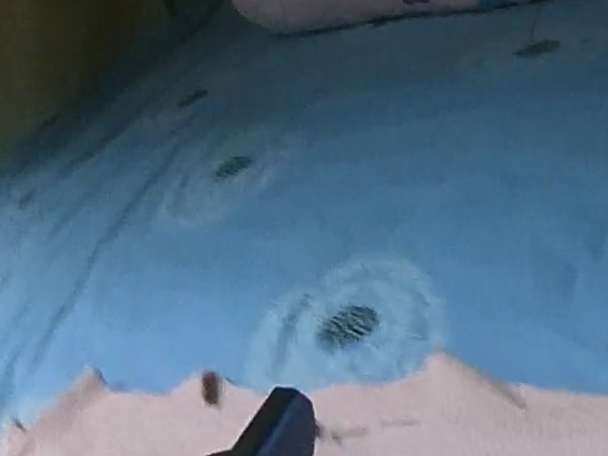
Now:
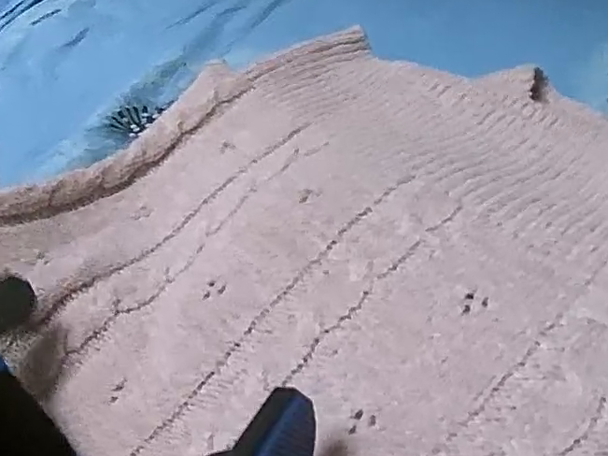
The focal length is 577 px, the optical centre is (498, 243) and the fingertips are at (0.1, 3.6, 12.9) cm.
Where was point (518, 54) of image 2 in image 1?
[202, 350]
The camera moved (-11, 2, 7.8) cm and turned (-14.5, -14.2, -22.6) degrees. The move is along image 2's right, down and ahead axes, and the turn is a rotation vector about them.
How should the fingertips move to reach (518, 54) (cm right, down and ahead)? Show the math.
Match in image 1: (202, 350)
Lens distortion: too large to triangulate
Depth ≈ 30.0 cm
Right of the camera ≈ 1.1 cm
Down from the camera ≈ -10.2 cm
Offset = (right, down, depth) − fingertips = (1.1, -10.2, 30.0) − (0.1, 3.6, 12.9) = (1.0, -13.8, 17.1) cm
Between the fingers? no
